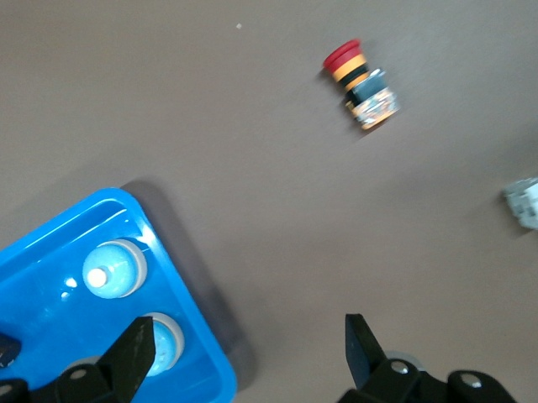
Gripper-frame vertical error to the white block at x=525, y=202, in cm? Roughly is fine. Up 5 centimeters.
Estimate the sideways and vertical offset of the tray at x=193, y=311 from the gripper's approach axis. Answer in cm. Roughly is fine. Left 7 centimeters; down 7 centimeters.
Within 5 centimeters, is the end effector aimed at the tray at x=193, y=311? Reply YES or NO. NO.
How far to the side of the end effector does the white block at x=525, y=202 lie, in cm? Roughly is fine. Right 24 centimeters.
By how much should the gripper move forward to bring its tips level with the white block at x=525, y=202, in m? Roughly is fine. 0.13 meters.
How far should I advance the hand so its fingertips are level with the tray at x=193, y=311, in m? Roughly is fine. 0.16 meters.
